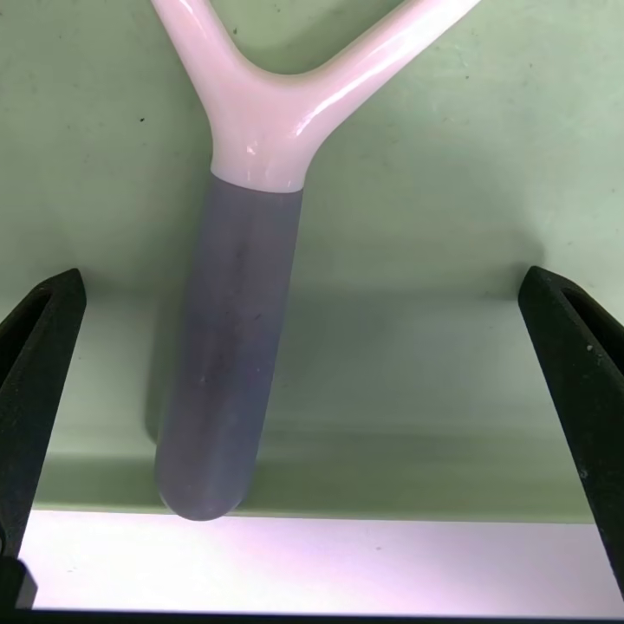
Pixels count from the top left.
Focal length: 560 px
### Any idea how wide the grey handle is? Use m. Return JSON.
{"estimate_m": 0.020}

### distance from camera to the grey handle? Use m. Return JSON.
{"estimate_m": 0.106}

